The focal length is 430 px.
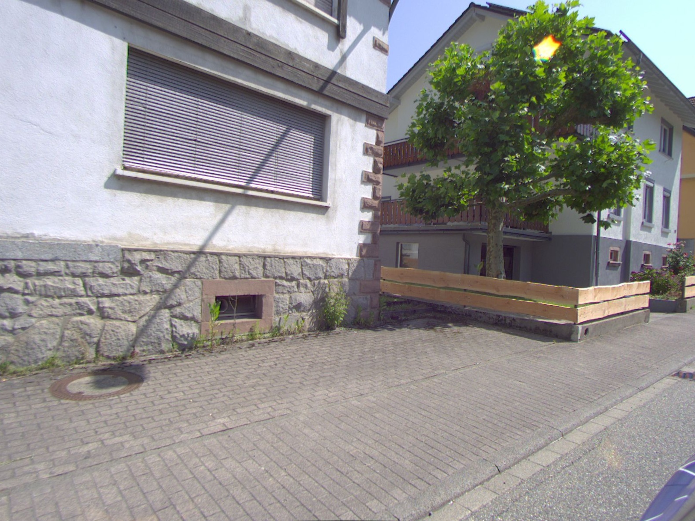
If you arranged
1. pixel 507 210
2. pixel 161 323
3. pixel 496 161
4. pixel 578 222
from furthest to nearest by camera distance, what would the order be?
pixel 578 222 > pixel 507 210 > pixel 496 161 > pixel 161 323

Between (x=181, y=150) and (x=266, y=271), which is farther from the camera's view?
(x=266, y=271)

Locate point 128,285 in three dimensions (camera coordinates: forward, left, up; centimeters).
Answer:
(471, 239, -26)

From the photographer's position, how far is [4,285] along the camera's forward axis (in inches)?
156

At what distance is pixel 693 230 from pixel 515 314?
23079mm

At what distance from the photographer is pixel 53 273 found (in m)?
4.22

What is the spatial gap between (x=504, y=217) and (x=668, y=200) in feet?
43.4

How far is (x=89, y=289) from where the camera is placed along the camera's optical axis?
4457 millimetres

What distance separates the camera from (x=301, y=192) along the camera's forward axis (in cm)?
653

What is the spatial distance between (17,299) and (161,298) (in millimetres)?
1339

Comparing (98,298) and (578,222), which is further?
(578,222)

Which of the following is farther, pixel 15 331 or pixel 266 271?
pixel 266 271

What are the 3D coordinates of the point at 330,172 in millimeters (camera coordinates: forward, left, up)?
(6773, 275, 1342)

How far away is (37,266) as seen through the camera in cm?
413

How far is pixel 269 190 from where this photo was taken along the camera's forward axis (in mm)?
6163

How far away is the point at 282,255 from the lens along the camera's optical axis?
20.0 ft

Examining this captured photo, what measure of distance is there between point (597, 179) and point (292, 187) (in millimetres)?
6297

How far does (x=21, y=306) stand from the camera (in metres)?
4.05

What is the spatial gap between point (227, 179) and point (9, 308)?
270cm

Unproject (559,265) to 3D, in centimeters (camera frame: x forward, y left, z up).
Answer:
(1432, -701, -14)

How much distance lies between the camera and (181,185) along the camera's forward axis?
5.15 m

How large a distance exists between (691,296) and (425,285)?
8.38m

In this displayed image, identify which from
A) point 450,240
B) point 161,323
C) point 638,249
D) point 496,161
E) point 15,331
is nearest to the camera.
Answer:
point 15,331
